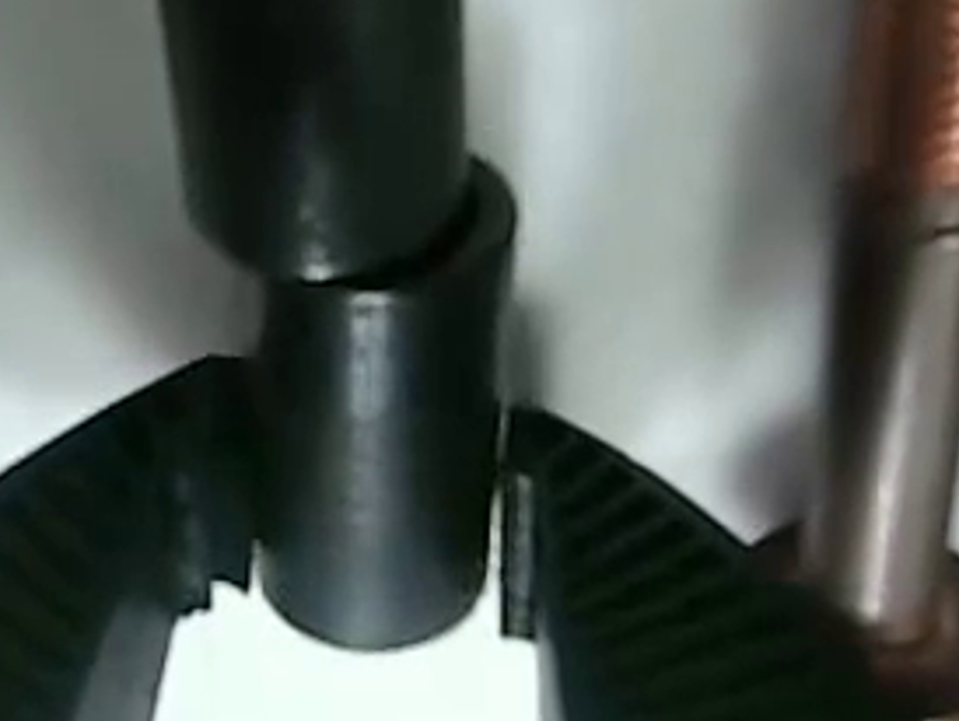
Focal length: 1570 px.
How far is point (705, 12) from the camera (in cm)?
11.7
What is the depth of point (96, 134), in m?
0.127
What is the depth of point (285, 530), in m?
0.121
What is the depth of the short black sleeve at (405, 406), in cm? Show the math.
Physical span ≈ 1.8 cm
Edge pixels: (258, 395), (499, 413)
Span in the image = √((499 − 258)² + (413 − 395)²) = 242 px
Depth = focal length × physical span ÷ span in the image = 1570 × 1.8 ÷ 242 = 11.7 cm
